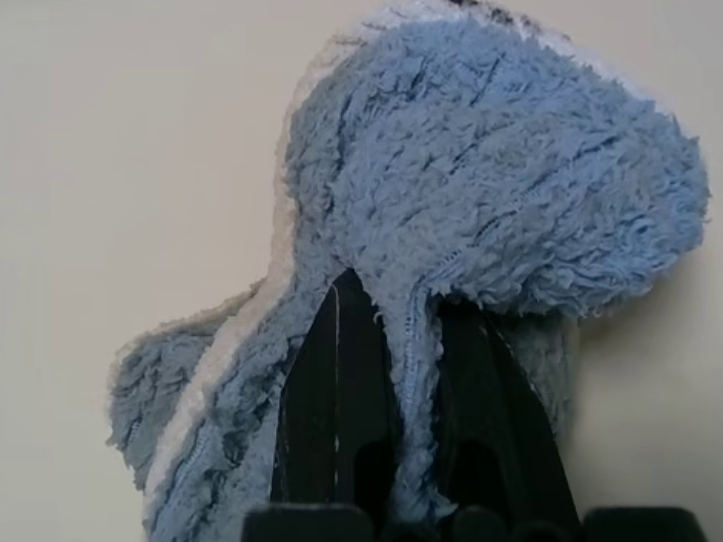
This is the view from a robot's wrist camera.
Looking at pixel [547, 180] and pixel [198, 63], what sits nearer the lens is pixel [547, 180].
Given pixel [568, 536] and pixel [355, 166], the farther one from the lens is pixel [355, 166].
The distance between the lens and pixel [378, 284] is 0.102m.
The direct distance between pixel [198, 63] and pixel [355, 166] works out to 0.075m.
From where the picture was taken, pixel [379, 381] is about 0.087m away.
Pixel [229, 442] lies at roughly 0.104m from the camera.
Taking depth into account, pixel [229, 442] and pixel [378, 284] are 0.037m apart.
